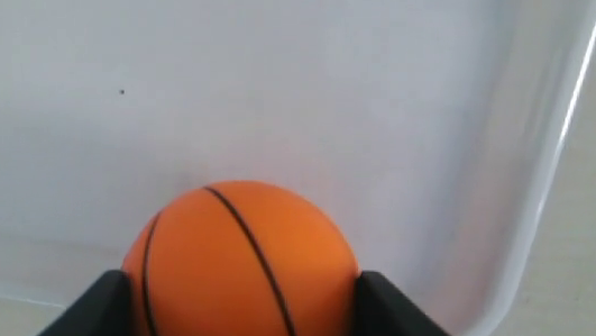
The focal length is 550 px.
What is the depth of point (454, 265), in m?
0.158
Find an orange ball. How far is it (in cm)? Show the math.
Location: (241, 272)
Opposite edges: (134, 323), (351, 310)
Size in the image = √((351 − 134)² + (323 − 310)²) = 217 px
Actual size ≈ 4.3 cm
Depth = focal length × actual size / size in the image = 550 × 4.3 / 217 = 10.9 cm
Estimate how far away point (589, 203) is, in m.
0.152
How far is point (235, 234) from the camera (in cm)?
10.9
